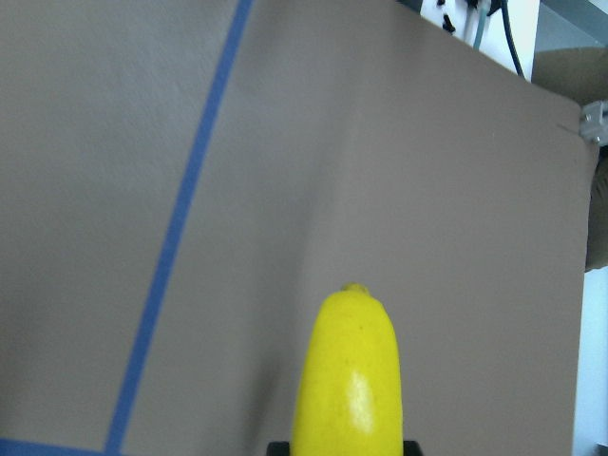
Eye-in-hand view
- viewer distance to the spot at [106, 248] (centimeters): 30.0
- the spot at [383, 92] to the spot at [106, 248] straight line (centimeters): 26.7
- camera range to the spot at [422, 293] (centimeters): 37.0
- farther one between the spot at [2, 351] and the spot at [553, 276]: spot at [553, 276]
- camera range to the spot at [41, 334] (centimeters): 27.8
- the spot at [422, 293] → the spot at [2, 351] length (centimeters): 30.4
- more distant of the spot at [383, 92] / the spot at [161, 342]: spot at [383, 92]
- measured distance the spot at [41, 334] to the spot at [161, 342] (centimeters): 7.3
